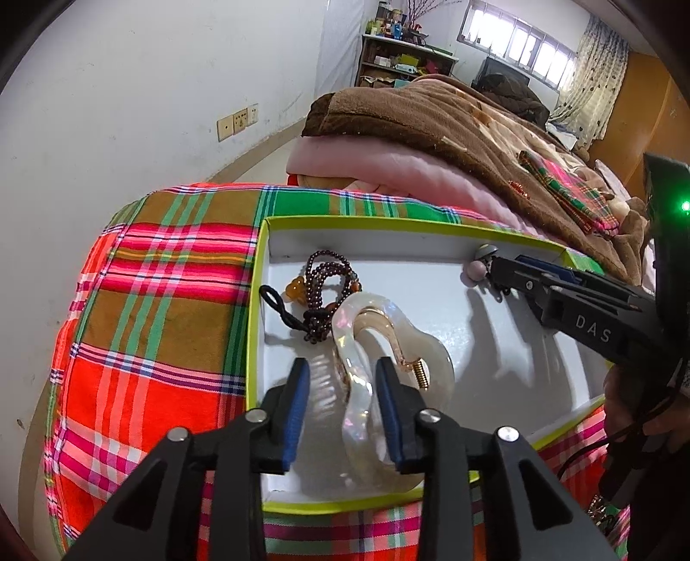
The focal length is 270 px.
Q: depth of the surface at x=142, y=300
(Unit: cm) A rough figure will do.
A: 14
Q: What is the distance between the camera and the surface at x=401, y=415 (cm)? A rough figure will do.
A: 8
Q: Please estimate how far the surface at x=401, y=415 lies from the surface at x=142, y=300. (Unit: cm) A rough figure will do.
A: 16
Q: From the camera's viewpoint, is the surface at x=496, y=347 closer in than the surface at x=185, y=370? True or false?
A: false
